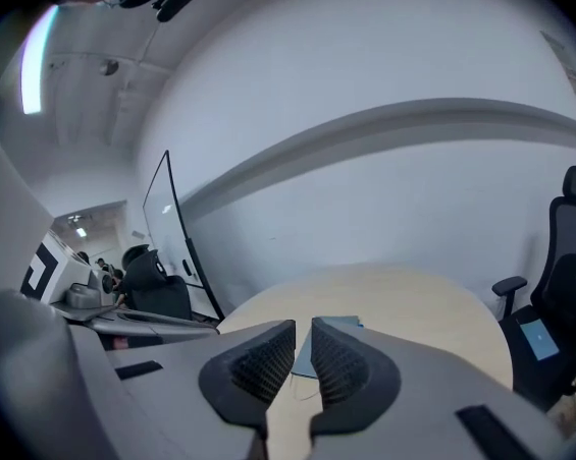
Locate the notebook and estimate the distance from the camera (cm). Don't guess: give n/a if it isn't shown. -> (302, 359), 33.0 centimeters
what depth is the surface at (254, 289) at
Report lengths in cm. Reply in plain English. -> 132.6 centimeters or so.
